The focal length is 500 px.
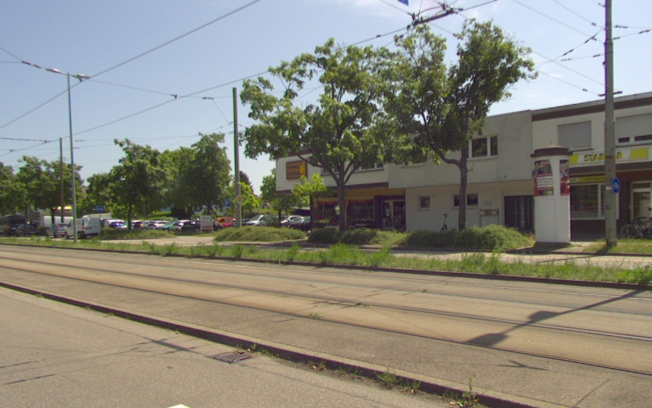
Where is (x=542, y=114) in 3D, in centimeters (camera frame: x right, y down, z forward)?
(1194, -480, 2742)

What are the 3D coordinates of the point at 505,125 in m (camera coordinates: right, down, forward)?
(10.38, -4.42, 28.83)

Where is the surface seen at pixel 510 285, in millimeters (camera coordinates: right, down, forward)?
(3855, 1654, 10310)

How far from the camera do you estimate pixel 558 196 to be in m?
20.3

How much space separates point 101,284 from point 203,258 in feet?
20.5

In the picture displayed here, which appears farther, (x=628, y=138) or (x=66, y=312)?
(x=628, y=138)

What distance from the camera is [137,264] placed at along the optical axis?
1860cm

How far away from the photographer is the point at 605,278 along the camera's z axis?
31.8ft

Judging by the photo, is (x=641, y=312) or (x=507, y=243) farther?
(x=507, y=243)

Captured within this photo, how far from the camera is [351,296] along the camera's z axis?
9.66 metres

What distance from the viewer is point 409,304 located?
8562 mm

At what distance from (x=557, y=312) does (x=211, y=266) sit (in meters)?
12.1

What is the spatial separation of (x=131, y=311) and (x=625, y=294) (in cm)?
877

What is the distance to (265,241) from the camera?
105ft

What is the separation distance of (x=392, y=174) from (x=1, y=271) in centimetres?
2339

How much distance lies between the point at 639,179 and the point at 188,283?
951 inches

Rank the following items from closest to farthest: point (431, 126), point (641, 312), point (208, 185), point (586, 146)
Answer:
1. point (641, 312)
2. point (431, 126)
3. point (586, 146)
4. point (208, 185)

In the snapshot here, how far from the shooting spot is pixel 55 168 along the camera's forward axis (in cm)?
6163

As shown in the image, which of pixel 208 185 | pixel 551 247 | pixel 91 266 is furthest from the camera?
pixel 208 185

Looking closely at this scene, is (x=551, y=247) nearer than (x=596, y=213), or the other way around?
(x=551, y=247)

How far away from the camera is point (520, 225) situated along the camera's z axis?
3057 cm

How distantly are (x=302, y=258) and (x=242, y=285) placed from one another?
4.24 meters

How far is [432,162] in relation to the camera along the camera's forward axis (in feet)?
106
